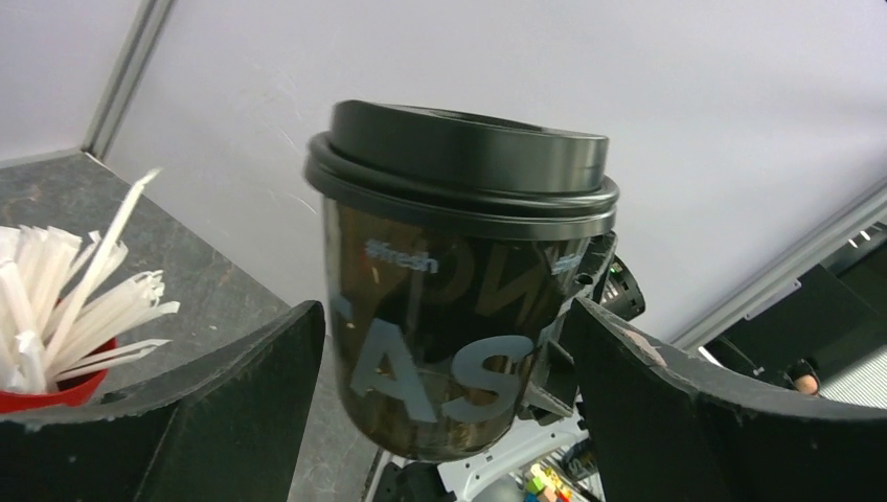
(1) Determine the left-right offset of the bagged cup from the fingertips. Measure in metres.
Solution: right by 0.006 metres
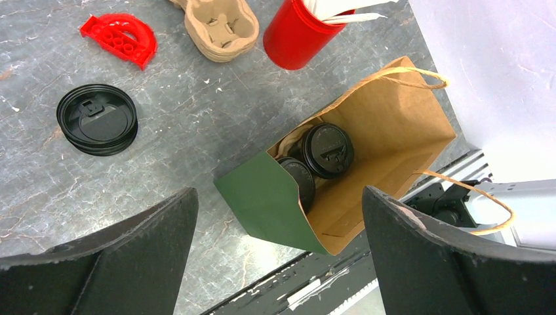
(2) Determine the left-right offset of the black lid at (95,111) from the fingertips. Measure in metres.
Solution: left by 0.254 metres
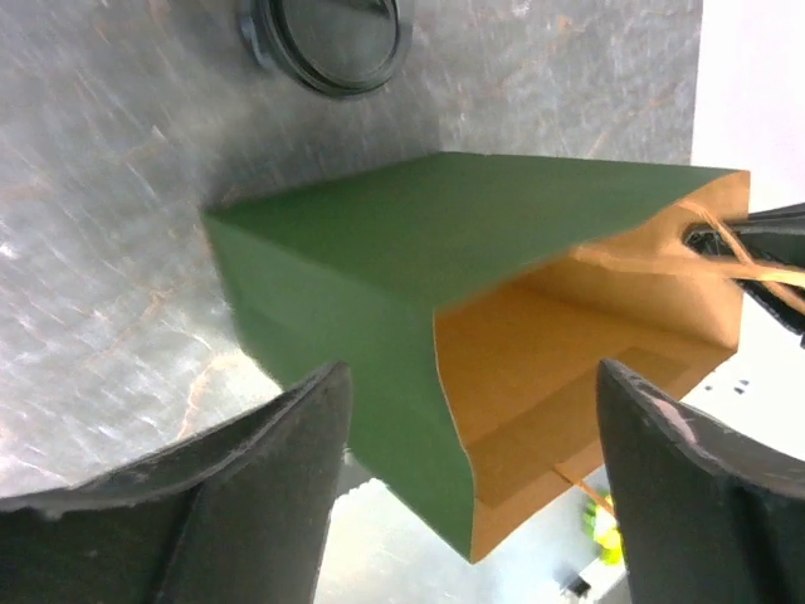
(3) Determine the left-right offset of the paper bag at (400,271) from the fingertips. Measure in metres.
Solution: left by 0.029 metres
